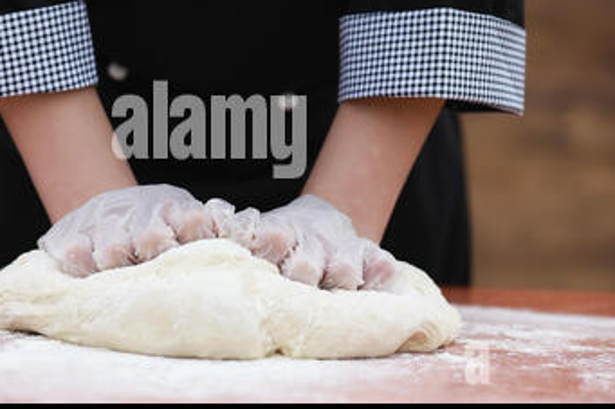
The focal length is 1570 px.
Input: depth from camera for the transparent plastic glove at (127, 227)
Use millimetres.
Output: 1078
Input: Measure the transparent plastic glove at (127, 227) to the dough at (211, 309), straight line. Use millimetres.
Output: 102
